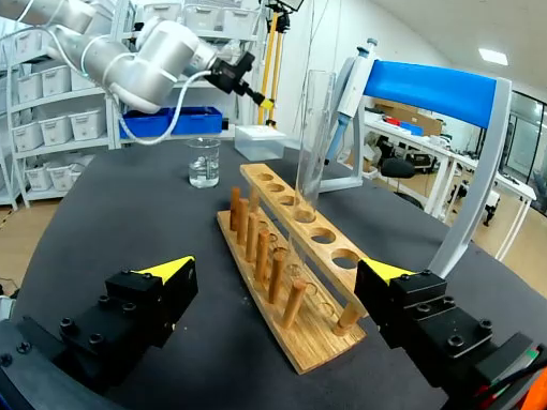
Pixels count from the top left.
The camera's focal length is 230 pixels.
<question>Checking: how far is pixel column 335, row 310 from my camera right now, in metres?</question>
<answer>0.192 metres</answer>
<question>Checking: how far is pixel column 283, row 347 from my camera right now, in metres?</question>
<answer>0.162 metres</answer>
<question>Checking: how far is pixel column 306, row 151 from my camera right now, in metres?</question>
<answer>0.174 metres</answer>
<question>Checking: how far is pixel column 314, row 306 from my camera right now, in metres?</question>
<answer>0.197 metres</answer>
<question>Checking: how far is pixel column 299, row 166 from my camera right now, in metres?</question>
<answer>0.184 metres</answer>
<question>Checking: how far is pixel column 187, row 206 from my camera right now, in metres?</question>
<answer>0.353 metres</answer>
